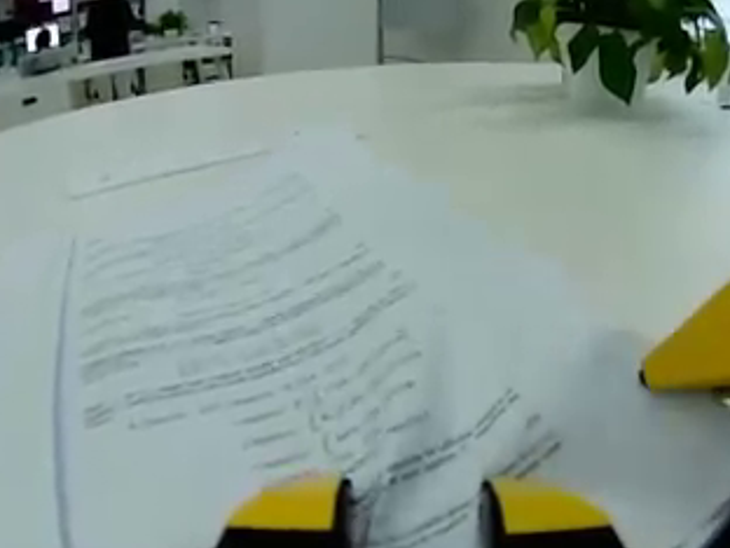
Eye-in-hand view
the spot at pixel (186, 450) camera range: 13.3 cm
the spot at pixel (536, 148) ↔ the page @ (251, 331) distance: 35.2 cm
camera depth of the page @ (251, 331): 18.4 cm
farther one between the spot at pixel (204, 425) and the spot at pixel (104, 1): the spot at pixel (104, 1)
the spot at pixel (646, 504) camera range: 10.5 cm
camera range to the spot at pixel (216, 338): 18.0 cm
